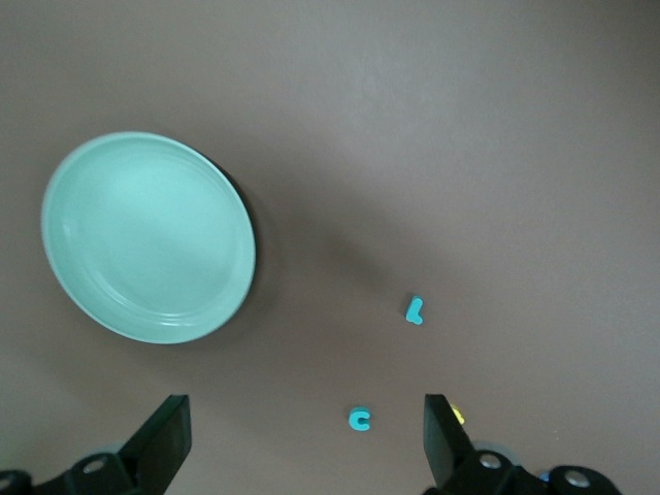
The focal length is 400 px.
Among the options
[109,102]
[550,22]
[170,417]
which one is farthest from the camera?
[109,102]

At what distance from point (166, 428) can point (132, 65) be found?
0.33m

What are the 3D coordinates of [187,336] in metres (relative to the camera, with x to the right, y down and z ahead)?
(-0.142, 0.082, 0.387)

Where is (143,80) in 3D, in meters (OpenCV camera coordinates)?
(-0.166, -0.151, 0.349)

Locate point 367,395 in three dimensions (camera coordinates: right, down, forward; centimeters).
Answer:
(3.6, 15.0, 41.8)

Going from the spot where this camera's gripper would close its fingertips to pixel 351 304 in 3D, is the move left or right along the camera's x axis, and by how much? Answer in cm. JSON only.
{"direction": "right", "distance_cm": 2.8}

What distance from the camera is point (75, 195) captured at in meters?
0.37

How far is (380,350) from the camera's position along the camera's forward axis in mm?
403

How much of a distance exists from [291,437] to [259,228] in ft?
0.78

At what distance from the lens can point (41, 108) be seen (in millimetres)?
361

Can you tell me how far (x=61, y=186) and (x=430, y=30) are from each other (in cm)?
34.8

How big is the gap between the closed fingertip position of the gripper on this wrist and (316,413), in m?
0.29

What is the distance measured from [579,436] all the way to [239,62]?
497mm

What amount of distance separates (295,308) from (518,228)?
223 mm

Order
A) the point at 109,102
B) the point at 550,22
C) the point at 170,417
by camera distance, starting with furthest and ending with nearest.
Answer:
the point at 109,102, the point at 550,22, the point at 170,417

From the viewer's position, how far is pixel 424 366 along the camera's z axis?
1.328 ft

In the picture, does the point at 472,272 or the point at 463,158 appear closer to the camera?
the point at 463,158

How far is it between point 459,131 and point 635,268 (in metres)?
0.21

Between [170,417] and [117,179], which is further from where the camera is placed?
[117,179]

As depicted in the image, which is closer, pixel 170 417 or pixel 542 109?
pixel 170 417

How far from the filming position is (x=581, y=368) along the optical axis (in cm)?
39.5

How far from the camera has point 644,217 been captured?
0.35 m

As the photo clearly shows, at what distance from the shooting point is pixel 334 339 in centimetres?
40.3

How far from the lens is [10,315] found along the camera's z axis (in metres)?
0.42

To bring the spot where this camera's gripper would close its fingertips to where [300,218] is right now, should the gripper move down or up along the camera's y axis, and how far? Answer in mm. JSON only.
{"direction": "up", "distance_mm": 94}

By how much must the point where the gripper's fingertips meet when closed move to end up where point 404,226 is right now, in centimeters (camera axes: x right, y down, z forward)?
(7.6, -8.6, 20.4)

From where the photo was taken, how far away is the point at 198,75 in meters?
0.34
